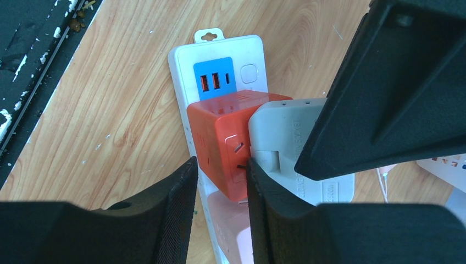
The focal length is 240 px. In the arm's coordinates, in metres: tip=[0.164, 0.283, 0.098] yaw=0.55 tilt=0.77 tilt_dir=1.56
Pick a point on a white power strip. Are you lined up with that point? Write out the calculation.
White power strip: pixel (242, 48)
Spot straight below the gripper: (221, 161)
Error right in the image ≈ 0.042 m
Error up in the image ≈ 0.075 m
Image right, in the arm's axes = (cos(yaw), sin(yaw)) = (cos(0.55), sin(0.55)) = (0.853, 0.523)
Image up, in the arm's axes = (-sin(yaw), cos(yaw)) = (-0.523, 0.853)
Move = error right × image right + error up × image up = 0.042 × (0.853, 0.523) + 0.075 × (-0.523, 0.853) = (-0.003, 0.086) m
Goal = tip + move = (0.164, 0.283) + (-0.003, 0.086) = (0.161, 0.369) m
Length of the move = √((-0.003)² + 0.086²) = 0.086 m
Lined up (within 0.02 m)? 0.086 ≥ 0.02, so no
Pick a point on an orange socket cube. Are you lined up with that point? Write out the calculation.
Orange socket cube: pixel (218, 115)
Spot straight below the gripper: (221, 161)
Error right in the image ≈ -0.004 m
Error up in the image ≈ 0.030 m
Image right, in the arm's axes = (cos(yaw), sin(yaw)) = (cos(0.55), sin(0.55)) = (0.853, 0.523)
Image up, in the arm's axes = (-sin(yaw), cos(yaw)) = (-0.523, 0.853)
Move = error right × image right + error up × image up = -0.004 × (0.853, 0.523) + 0.030 × (-0.523, 0.853) = (-0.019, 0.023) m
Goal = tip + move = (0.164, 0.283) + (-0.019, 0.023) = (0.145, 0.306) m
Length of the move = √((-0.019)² + 0.023²) = 0.030 m
Lined up (within 0.02 m)? 0.030 ≥ 0.02, so no
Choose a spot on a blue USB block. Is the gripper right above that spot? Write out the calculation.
Blue USB block: pixel (214, 71)
Spot straight below the gripper: (221, 161)
Error right in the image ≈ 0.018 m, after correcting for the viewing angle (in raw pixels, the point is left of the landing spot)
Error up in the image ≈ 0.056 m
Image right, in the arm's axes = (cos(yaw), sin(yaw)) = (cos(0.55), sin(0.55)) = (0.853, 0.523)
Image up, in the arm's axes = (-sin(yaw), cos(yaw)) = (-0.523, 0.853)
Move = error right × image right + error up × image up = 0.018 × (0.853, 0.523) + 0.056 × (-0.523, 0.853) = (-0.014, 0.057) m
Goal = tip + move = (0.164, 0.283) + (-0.014, 0.057) = (0.150, 0.340) m
Length of the move = √((-0.014)² + 0.057²) = 0.059 m
Lined up (within 0.02 m)? 0.059 ≥ 0.02, so no
